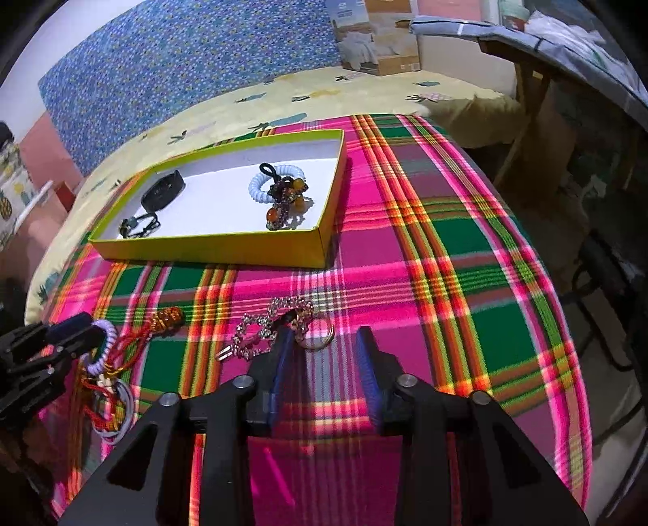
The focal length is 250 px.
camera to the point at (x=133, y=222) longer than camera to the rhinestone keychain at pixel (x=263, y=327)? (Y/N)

Y.

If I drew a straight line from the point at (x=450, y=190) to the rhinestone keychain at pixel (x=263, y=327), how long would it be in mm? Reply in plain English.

approx 183 mm

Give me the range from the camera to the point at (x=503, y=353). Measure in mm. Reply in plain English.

104 mm, roughly.

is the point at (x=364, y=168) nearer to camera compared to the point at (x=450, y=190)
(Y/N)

N.

